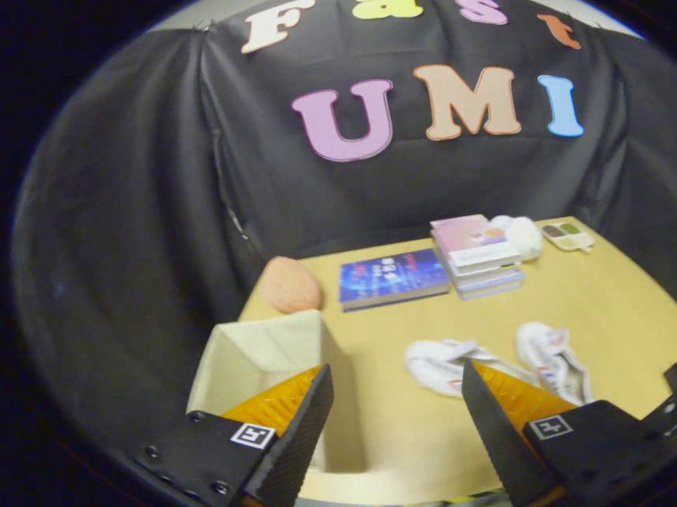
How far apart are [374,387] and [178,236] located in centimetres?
74.8

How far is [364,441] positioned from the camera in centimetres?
29.6

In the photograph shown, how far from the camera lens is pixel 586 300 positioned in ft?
1.214

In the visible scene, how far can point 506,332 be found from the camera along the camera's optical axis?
1.314ft

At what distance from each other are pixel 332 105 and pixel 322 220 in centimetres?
44.0

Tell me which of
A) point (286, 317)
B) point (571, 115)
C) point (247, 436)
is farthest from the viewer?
point (571, 115)

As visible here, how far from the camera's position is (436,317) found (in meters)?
0.504

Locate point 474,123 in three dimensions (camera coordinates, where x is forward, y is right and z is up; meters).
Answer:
(0.633, 0.391, 0.479)

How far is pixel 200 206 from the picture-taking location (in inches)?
30.09

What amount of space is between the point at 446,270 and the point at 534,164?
0.571 meters

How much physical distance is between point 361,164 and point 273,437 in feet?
2.661

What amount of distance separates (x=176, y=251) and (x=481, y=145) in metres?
1.034

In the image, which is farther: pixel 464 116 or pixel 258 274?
pixel 258 274

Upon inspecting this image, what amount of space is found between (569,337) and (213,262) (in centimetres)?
100.7

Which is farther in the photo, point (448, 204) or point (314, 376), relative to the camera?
point (448, 204)

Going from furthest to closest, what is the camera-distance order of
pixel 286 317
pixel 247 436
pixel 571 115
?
pixel 571 115 → pixel 286 317 → pixel 247 436

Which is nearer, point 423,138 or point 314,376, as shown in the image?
point 314,376

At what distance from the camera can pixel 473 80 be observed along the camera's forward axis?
0.549 metres

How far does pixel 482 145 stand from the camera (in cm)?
66.8

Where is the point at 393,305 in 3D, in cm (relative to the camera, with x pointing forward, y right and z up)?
(57.5, 12.3, -13.8)

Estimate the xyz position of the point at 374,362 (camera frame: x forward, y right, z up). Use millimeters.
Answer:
(444, 60, -234)

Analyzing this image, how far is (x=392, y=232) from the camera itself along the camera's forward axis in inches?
34.59

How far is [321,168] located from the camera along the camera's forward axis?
793 mm
